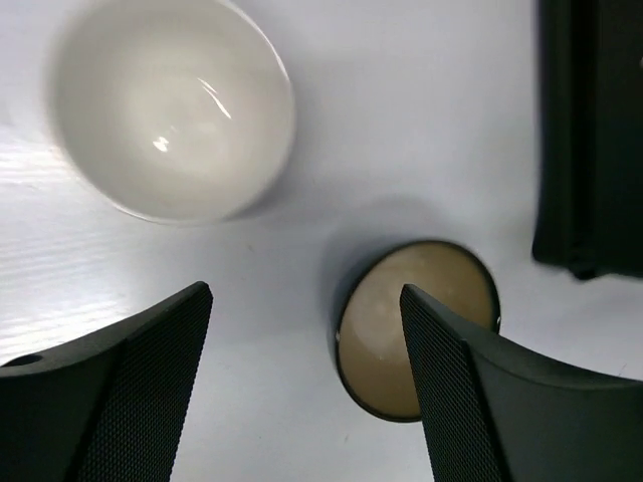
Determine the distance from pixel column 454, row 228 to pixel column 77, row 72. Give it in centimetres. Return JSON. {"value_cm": 28.3}
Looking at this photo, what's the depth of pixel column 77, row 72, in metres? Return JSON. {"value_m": 0.185}
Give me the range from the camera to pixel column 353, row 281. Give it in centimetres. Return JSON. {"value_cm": 31.0}
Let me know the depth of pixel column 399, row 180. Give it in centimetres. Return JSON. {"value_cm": 31.1}
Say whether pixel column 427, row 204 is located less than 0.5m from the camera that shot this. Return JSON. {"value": true}
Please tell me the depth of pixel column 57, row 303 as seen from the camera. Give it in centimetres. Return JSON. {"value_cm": 24.4}
